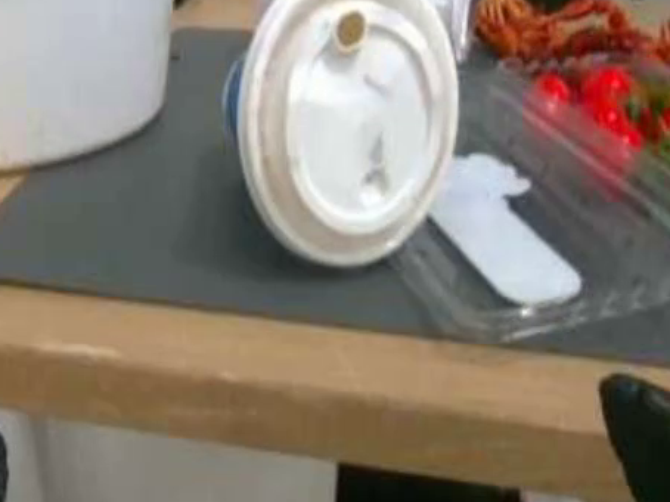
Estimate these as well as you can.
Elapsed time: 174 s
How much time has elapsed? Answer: 174 s
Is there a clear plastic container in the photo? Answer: Yes, there is a clear plastic container on the right.
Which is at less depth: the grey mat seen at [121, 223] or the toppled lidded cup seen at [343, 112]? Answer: The toppled lidded cup
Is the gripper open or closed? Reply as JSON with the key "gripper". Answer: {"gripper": "open"}
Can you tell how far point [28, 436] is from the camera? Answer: 96.6 cm
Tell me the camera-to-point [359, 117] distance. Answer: 27.9 cm
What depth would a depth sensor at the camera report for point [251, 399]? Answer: 24.3 cm
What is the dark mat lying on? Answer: The dark mat is lying on a wooden tabletop.
